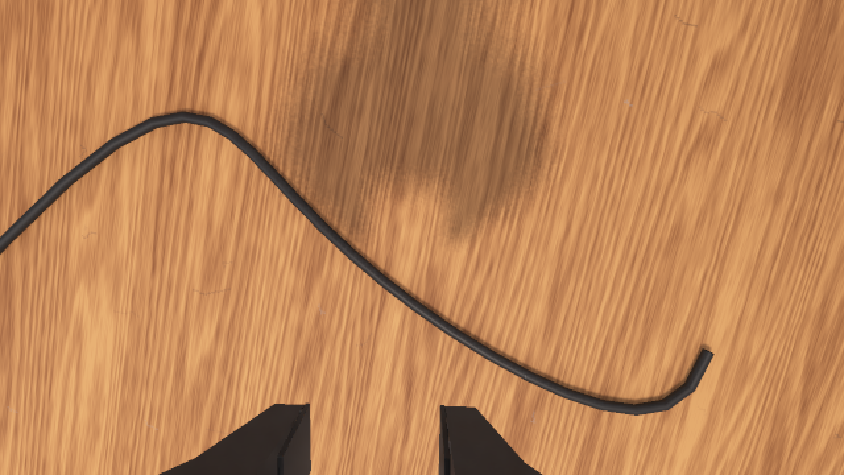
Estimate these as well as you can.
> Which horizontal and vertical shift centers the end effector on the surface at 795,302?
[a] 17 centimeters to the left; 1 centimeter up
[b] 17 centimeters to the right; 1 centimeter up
b
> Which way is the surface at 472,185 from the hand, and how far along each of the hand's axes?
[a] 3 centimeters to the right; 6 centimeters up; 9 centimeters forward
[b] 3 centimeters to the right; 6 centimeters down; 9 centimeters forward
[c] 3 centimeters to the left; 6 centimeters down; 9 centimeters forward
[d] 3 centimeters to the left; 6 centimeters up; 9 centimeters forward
a
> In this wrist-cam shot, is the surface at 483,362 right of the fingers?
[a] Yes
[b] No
a
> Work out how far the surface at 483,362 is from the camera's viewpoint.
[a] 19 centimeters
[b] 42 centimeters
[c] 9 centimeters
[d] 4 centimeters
a
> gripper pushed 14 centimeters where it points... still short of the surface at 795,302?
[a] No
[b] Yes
a
